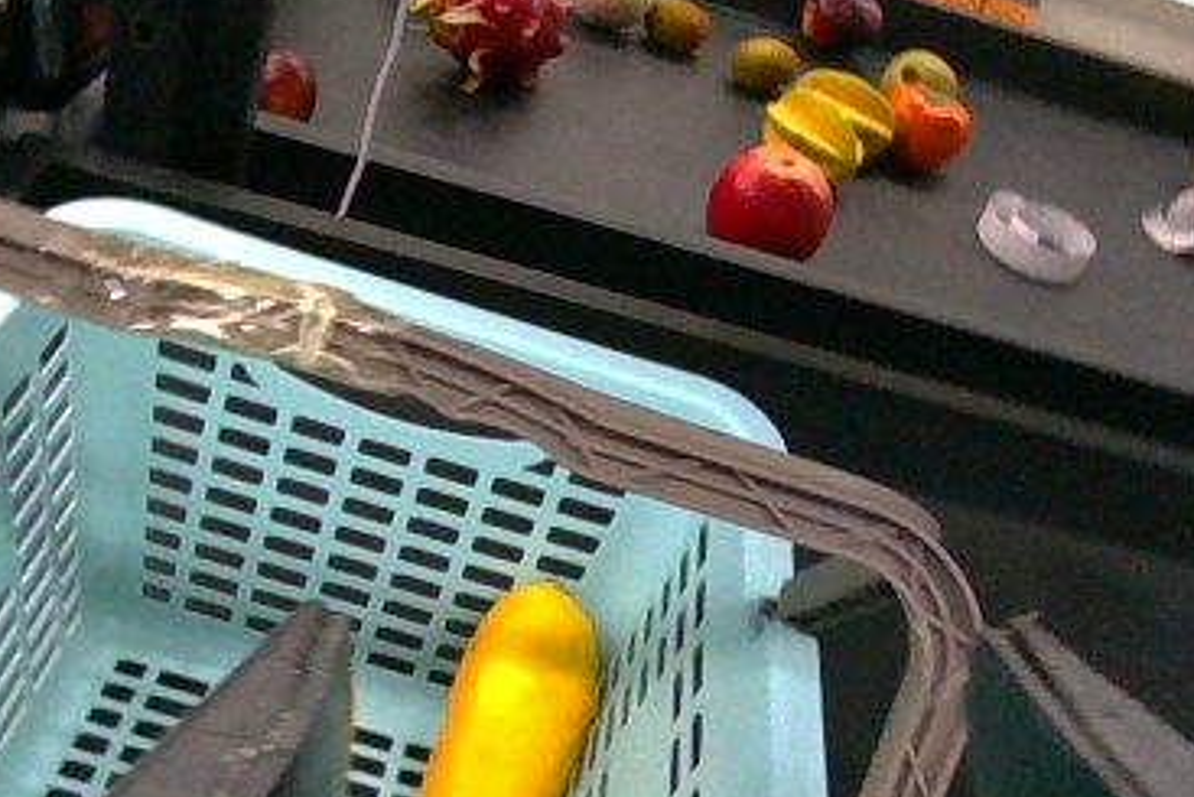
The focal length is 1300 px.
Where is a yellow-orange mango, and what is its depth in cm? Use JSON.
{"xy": [509, 736], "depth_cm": 49.0}
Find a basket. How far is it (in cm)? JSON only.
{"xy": [762, 583], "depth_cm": 42.3}
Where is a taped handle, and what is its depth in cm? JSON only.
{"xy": [271, 310], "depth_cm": 24.6}
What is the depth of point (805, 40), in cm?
146.7
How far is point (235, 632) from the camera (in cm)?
57.0
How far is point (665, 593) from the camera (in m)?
0.501
